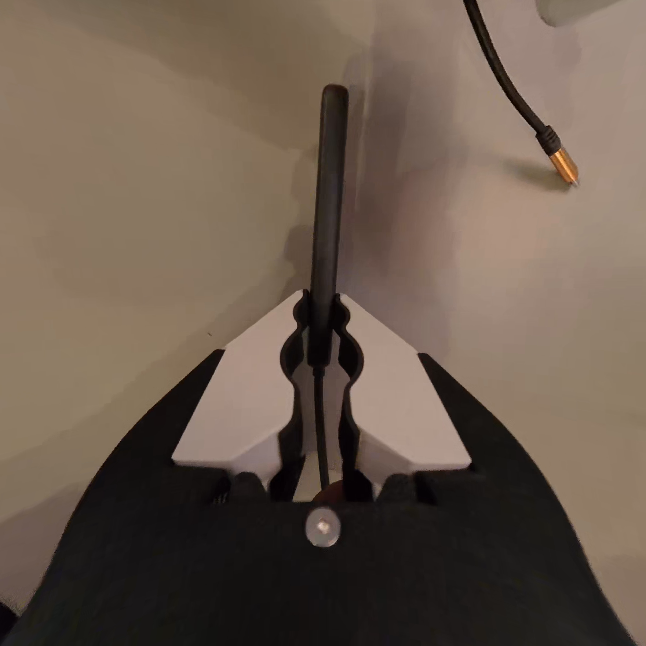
The distance between the lens and the spot at (91, 216) is 6.9 in.
The distance between the lens and the copper plug near (562, 164) is 6.4 in.
The distance between the lens and the slim black hub near (330, 185) is 5.0 in.
The distance between the lens and the grey table near (121, 162) is 6.9 in.
The distance between the lens and the spot at (467, 83) is 6.9 in.
The distance between the lens and the spot at (165, 284) is 6.8 in.
